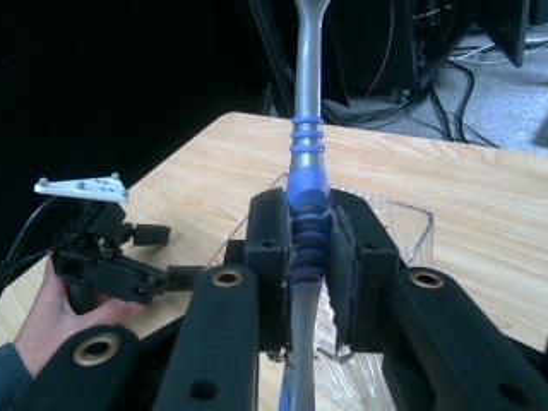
Find the toothbrush and give the pixel.
Answer:
(309, 213)
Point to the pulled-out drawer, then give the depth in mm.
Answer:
I don't see any pulled-out drawer in this image.
distance from pixel (204, 77) to pixel (83, 261) (mm)? Reply in plain English.
Answer:
It's about 1136 mm.
